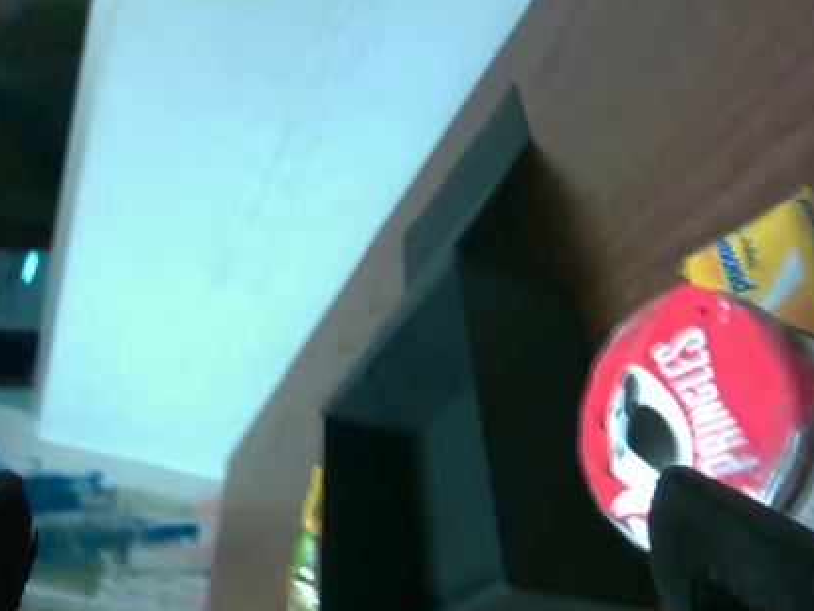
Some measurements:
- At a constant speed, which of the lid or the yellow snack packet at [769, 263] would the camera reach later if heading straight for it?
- The yellow snack packet.
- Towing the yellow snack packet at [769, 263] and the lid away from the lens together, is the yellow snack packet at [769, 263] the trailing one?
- No.
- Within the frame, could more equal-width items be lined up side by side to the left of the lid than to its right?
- Yes.
